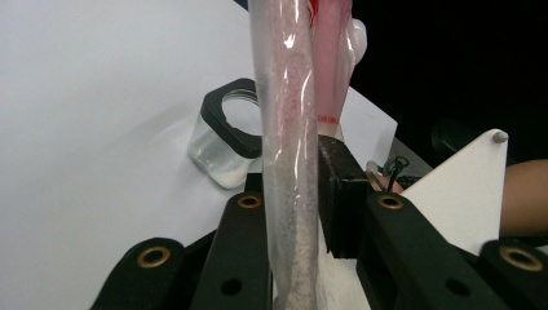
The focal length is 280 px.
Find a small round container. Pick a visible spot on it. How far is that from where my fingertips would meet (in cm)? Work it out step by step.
Where the fingertips would meet: at (299, 160), depth ~ 11.2 cm
Small round container: at (222, 147), depth ~ 26.1 cm
Ahead = object depth - fingertip depth = 26.1 - 11.2 = 14.9 cm
Right of the fingertips ~ -5.7 cm
Down from the fingertips ~ -0.9 cm
Total distance = sqrt(ahead**2 + right**2 + down**2) = sqrt(14.9**2 + (-5.7)**2 + (-0.9)**2) = 16.0 cm
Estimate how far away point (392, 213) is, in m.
0.070
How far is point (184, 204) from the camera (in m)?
0.273
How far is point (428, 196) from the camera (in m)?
0.120
